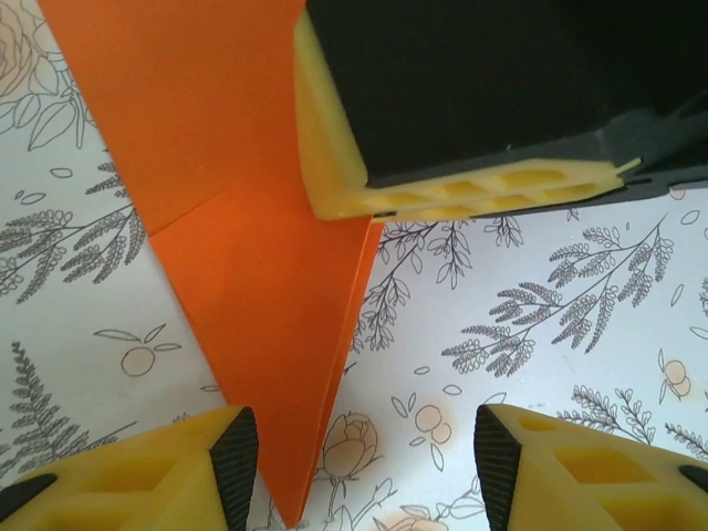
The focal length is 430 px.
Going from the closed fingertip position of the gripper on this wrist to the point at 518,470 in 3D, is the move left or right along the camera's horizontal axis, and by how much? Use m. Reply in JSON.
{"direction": "right", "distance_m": 0.025}

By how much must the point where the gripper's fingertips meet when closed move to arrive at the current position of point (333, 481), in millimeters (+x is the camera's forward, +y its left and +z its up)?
(32, 9, -29)

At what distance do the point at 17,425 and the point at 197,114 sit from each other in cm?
9.8

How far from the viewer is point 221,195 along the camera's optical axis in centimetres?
13.0

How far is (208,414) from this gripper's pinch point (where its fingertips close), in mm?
33

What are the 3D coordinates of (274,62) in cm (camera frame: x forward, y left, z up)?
(13.9, 2.7, 6.6)

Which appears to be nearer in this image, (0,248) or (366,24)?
(366,24)

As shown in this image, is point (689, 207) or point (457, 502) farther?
point (689, 207)

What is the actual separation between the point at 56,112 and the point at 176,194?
0.041 metres

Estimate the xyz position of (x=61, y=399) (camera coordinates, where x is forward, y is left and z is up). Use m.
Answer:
(0.113, 0.079, -0.035)

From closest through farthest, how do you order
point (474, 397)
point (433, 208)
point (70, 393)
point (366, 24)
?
point (366, 24) < point (433, 208) < point (70, 393) < point (474, 397)

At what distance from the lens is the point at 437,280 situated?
0.472ft

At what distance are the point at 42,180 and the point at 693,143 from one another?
150 millimetres

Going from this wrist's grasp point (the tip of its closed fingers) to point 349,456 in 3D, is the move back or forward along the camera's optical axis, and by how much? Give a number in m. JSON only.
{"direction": "forward", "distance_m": 0.035}

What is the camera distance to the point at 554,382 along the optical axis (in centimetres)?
14.8

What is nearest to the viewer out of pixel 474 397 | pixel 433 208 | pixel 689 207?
pixel 433 208

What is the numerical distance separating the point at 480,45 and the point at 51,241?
12.2 centimetres

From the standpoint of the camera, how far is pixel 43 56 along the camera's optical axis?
0.126 m

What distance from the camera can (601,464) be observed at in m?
0.071

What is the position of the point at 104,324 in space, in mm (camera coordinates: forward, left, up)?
(119, 70, -16)

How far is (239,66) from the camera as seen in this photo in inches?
5.40

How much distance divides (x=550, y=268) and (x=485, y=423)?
87 mm

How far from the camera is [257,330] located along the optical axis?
0.415ft

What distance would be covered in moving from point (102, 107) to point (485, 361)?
143mm

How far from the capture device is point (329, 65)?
70 mm

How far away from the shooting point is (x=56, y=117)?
4.89 inches
